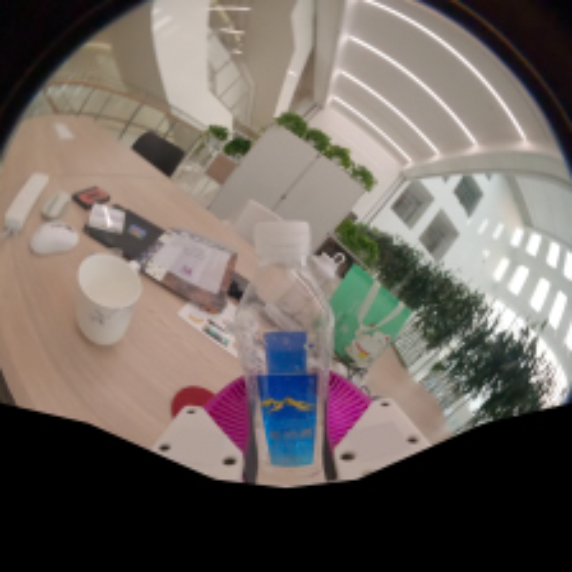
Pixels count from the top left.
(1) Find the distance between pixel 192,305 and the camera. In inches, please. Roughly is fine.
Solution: The camera is 16 in from pixel 192,305.
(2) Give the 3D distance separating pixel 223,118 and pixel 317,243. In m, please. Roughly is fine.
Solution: Around 4.31 m.
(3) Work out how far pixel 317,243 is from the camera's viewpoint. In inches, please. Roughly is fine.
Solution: 113 in or so.
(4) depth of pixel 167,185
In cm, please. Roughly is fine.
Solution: Maybe 84 cm.
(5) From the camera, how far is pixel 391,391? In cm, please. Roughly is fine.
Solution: About 75 cm.
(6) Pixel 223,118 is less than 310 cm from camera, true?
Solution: No
